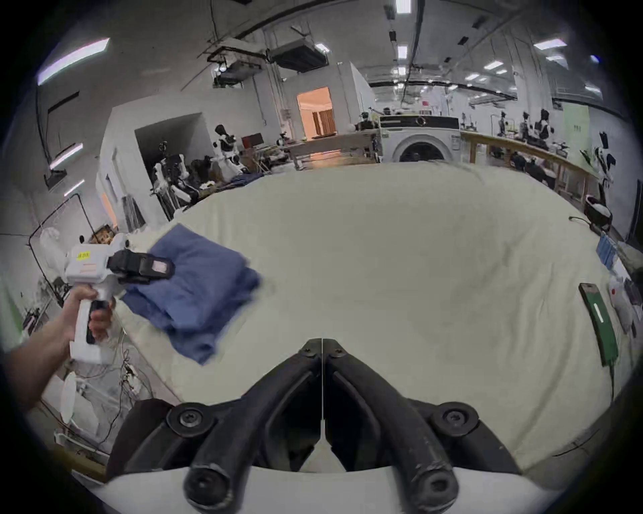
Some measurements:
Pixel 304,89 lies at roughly 447.2 cm from the camera.
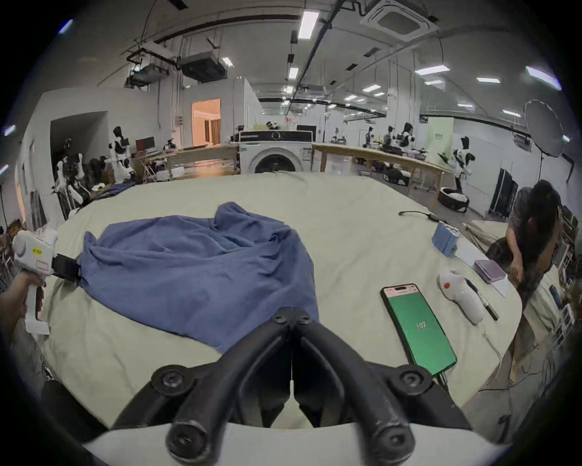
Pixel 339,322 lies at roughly 20.2 cm from the camera.
